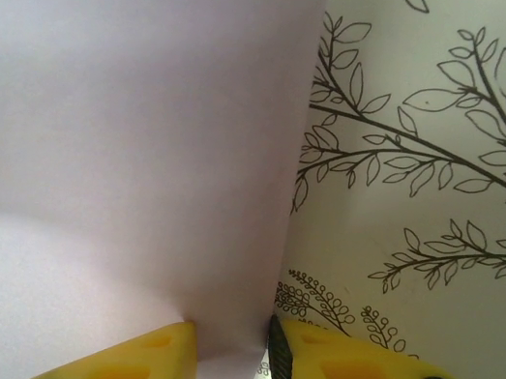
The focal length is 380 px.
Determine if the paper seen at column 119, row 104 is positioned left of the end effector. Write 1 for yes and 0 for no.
1

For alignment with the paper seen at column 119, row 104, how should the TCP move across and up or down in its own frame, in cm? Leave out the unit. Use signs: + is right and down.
(-2.7, -5.4)

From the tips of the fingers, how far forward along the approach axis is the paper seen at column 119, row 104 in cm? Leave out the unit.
1.8

